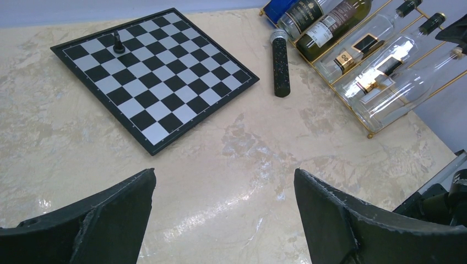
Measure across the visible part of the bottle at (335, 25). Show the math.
Real size: about 7.1 cm
Endpoints: (326, 14), (343, 35)
Size in pixels = sqrt((343 - 326)^2 + (35 - 14)^2) = 27 px
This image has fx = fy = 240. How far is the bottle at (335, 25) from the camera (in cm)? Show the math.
Distance = focal length * real size / size in pixels = 240 * 7.1 / 27 = 63.1 cm
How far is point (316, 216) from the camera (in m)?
0.115
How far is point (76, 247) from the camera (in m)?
0.066
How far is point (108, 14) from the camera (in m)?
0.585
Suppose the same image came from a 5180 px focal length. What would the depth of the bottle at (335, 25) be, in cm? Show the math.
Distance = focal length * real size / size in pixels = 5180 * 7.1 / 27 = 1362.1 cm
